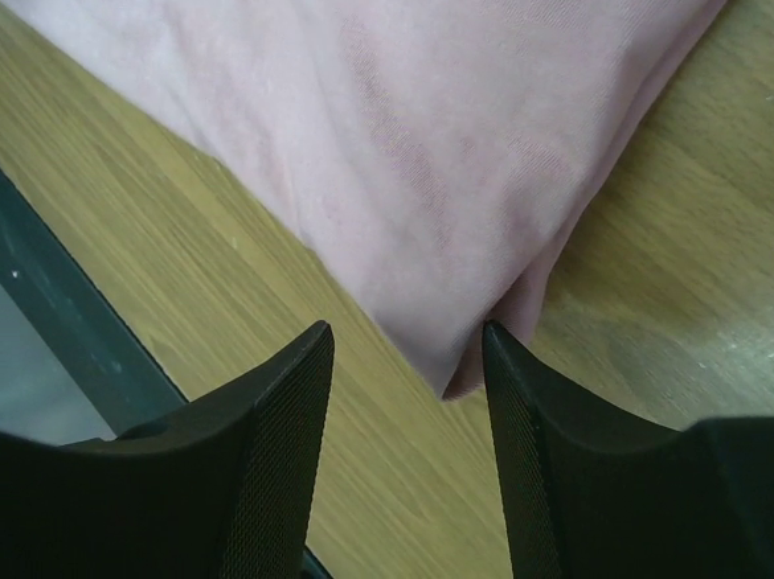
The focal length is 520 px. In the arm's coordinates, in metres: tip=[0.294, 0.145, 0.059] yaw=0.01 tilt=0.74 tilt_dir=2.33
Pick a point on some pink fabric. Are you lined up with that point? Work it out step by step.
Pink fabric: at (426, 103)
Going straight down, the gripper lands at: (426, 317)
Error right in the picture ≈ -0.004 m
Error up in the picture ≈ 0.061 m
Picture right, in the arm's axes = (cos(yaw), sin(yaw)) = (cos(0.01), sin(0.01)) = (1.000, 0.010)
Picture up, in the arm's axes = (-sin(yaw), cos(yaw)) = (-0.010, 1.000)
Move = error right × picture right + error up × picture up = -0.004 × (1.000, 0.010) + 0.061 × (-0.010, 1.000) = (-0.005, 0.061) m
New position = tip + move = (0.294, 0.145) + (-0.005, 0.061) = (0.289, 0.206) m
Length of the move = √((-0.005)² + 0.061²) = 0.061 m
Lined up (within 0.02 m)? 0.061 ≥ 0.02, so no
